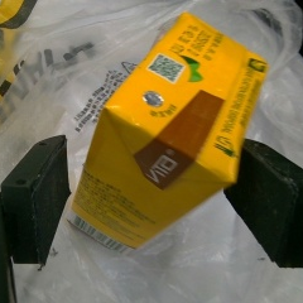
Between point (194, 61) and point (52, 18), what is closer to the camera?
point (194, 61)

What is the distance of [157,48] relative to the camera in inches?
3.54

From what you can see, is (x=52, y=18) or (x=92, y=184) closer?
(x=92, y=184)

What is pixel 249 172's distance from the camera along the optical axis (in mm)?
91

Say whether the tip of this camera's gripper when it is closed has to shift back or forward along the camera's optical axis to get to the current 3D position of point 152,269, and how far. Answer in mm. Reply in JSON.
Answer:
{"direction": "forward", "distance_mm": 46}

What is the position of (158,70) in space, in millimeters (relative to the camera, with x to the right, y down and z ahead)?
(2, -25, 85)

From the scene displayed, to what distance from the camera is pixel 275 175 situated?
7.9 centimetres

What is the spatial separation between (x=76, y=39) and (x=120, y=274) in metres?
0.16

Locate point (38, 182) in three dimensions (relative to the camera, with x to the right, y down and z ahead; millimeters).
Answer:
(-31, 8, 71)

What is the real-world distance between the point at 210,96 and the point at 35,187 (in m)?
0.06

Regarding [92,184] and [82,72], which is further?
[82,72]

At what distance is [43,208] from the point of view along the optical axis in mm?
75

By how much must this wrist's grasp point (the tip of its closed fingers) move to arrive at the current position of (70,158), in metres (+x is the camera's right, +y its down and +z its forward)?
(-0.051, 0.003, 0.064)

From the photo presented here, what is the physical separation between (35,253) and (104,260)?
0.09 meters

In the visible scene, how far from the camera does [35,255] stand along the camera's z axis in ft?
0.23

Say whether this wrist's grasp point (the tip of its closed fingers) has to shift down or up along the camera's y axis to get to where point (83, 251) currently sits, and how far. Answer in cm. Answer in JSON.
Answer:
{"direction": "down", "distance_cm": 5.4}

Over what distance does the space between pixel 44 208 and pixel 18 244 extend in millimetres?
12

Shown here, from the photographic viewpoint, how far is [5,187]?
0.07m

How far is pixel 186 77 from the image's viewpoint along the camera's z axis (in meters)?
0.09

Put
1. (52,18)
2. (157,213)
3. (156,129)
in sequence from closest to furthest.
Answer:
(156,129), (157,213), (52,18)

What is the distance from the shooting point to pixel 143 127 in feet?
0.24

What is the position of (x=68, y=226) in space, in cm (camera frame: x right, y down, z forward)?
(-4.8, 4.3, 15.4)

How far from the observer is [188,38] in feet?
0.32

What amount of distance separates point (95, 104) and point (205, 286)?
0.14 m

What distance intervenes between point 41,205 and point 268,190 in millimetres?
64

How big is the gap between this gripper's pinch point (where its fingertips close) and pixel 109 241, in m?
0.06

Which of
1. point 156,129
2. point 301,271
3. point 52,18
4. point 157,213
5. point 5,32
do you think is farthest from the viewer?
point 301,271
